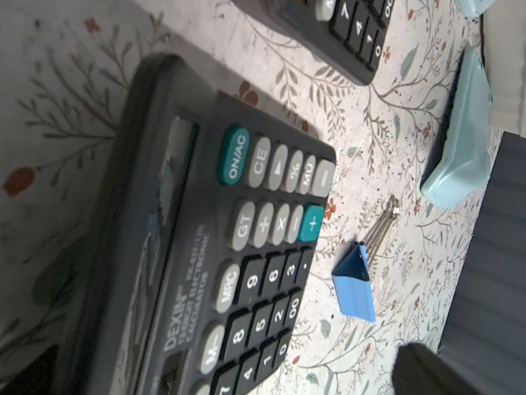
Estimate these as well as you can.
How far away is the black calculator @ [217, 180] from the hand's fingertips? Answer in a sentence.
The distance from the fingertips to the black calculator @ [217, 180] is 48 mm.
